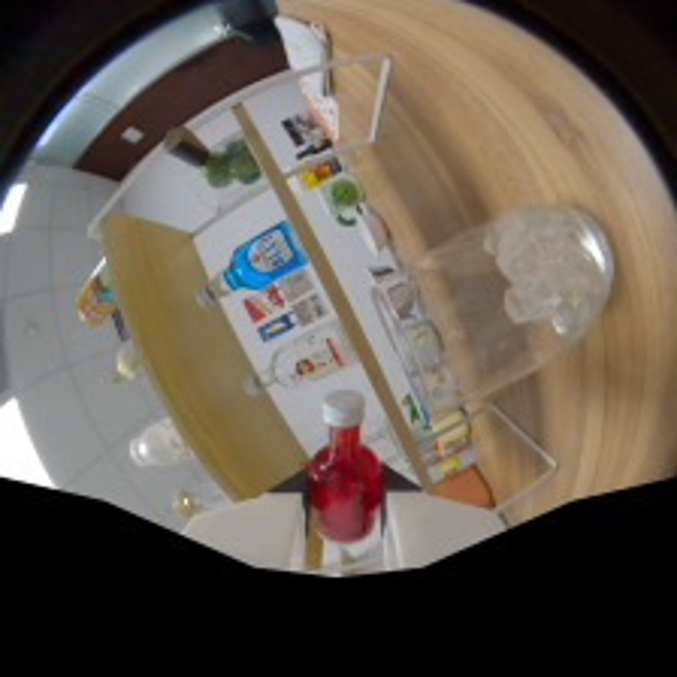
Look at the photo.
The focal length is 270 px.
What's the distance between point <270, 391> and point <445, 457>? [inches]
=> Looks like 69.0 inches.
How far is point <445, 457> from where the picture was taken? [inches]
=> Point <445, 457> sits about 26.2 inches away.
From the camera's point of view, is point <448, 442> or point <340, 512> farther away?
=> Point <448, 442> is deeper.
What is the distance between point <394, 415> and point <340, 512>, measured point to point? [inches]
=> roughly 3.6 inches
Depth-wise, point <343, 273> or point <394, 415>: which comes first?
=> Point <394, 415>, I think.
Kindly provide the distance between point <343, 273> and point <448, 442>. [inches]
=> Best guess: 61.4 inches.
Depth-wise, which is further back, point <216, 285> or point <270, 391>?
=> Looks like point <270, 391>.
